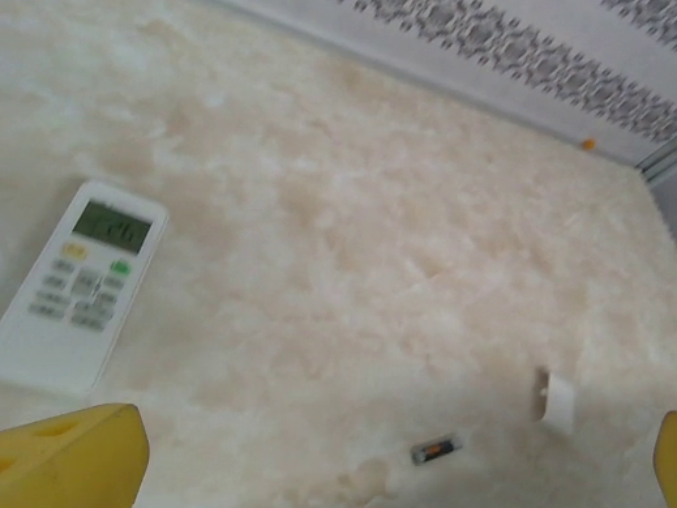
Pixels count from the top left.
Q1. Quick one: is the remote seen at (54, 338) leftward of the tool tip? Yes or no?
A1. yes

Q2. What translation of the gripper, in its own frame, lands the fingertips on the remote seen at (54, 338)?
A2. left 18.3 centimetres, down 9.0 centimetres and forward 14.9 centimetres

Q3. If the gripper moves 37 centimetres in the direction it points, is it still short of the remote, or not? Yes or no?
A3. no

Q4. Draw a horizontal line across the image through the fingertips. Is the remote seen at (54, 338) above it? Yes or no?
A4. yes

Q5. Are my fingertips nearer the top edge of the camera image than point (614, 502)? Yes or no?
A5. yes

